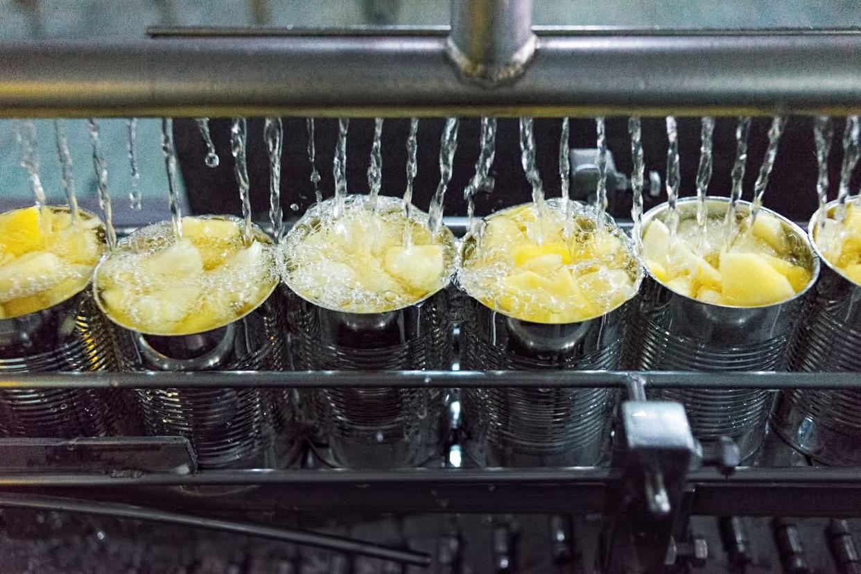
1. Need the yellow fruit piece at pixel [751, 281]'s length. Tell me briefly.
around 4 cm
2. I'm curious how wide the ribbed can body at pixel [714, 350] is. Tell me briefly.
Close to 10 cm.
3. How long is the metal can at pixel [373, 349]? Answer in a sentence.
It measures roughly 13 cm.
